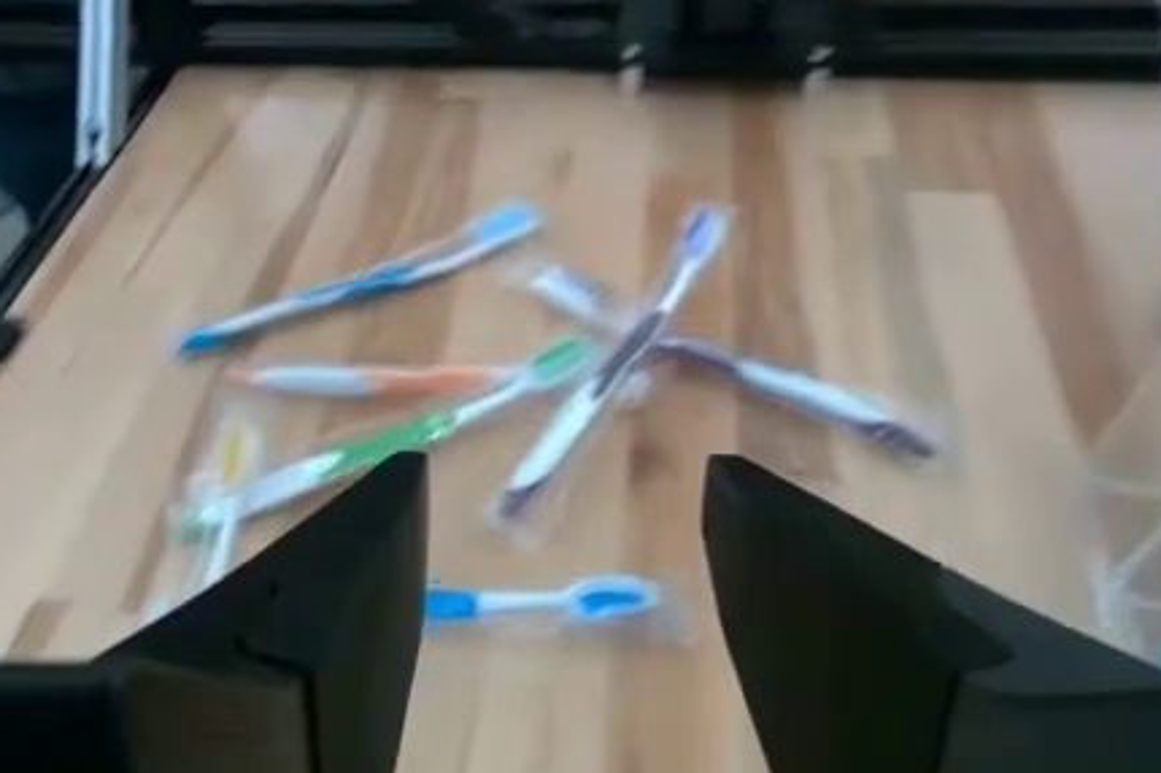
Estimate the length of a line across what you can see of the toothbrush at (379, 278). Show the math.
Real size ≈ 18.7 cm
Opposite edges: (189, 355), (539, 214)
Size in pixels = √((539 - 189)² + (355 - 214)²) = 377 px
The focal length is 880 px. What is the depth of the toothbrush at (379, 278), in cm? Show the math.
Depth = focal length · real size / size in pixels = 880 · 18.7 / 377 = 43.6 cm
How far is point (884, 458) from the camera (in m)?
0.348
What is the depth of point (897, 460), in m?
0.347
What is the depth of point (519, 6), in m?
0.560
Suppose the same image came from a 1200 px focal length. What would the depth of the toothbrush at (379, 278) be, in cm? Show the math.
Depth = focal length · real size / size in pixels = 1200 · 18.7 / 377 = 59.5 cm
